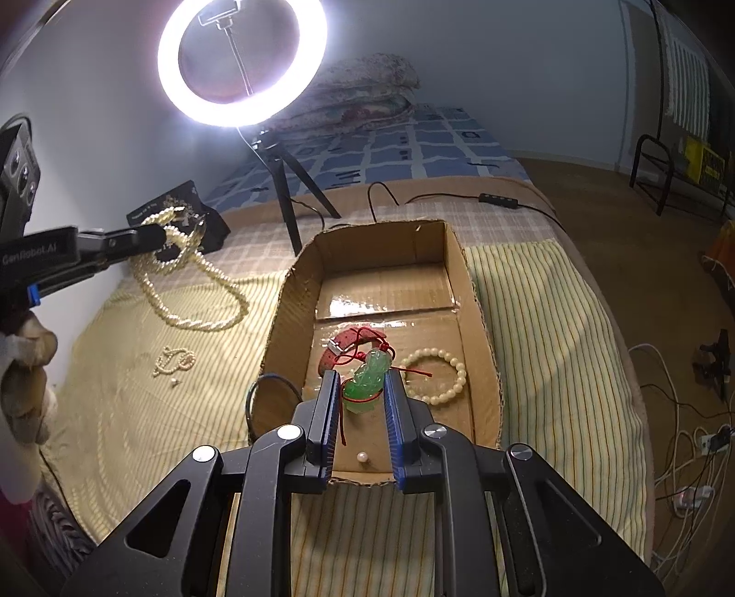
<question>Report the depth value at the surface at [544, 174]. I need it in inches.</question>
<answer>45.9</answer>
<question>Tell me which of the surface at [284, 415] and the surface at [404, 417] sits nearer to the lens.</question>
<answer>surface at [404, 417]</answer>
<question>Which is nearest the camera out of the surface at [488, 417] and the surface at [556, 336]?</question>
<answer>surface at [488, 417]</answer>
<question>For this image, is the surface at [236, 385] less than 5.1 inches away from the camera? Return a boolean.</question>
<answer>false</answer>
<question>Could you tell me how far apart the surface at [178, 436] and the surface at [556, 336] really are, in inches?</question>
<answer>16.8</answer>
<question>How far from the camera would you say the surface at [178, 436] is, in inches?</question>
<answer>9.8</answer>
